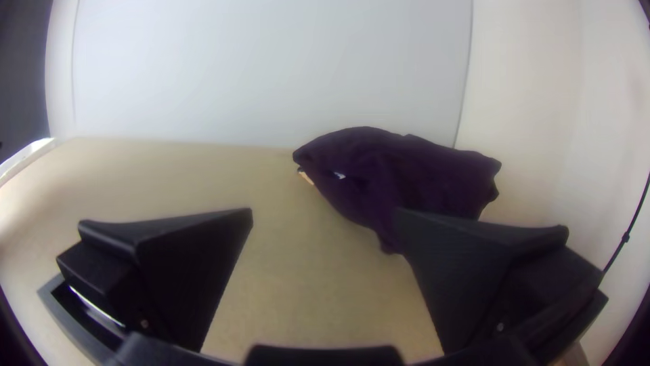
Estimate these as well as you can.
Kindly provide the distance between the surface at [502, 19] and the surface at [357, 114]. 23.9 in.
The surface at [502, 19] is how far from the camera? 19.0 in.
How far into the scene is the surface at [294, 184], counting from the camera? 16.1 in.
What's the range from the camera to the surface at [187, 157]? 18.3 in.
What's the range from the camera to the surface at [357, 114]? 28.8 in.
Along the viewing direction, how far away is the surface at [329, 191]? 13.3 in.
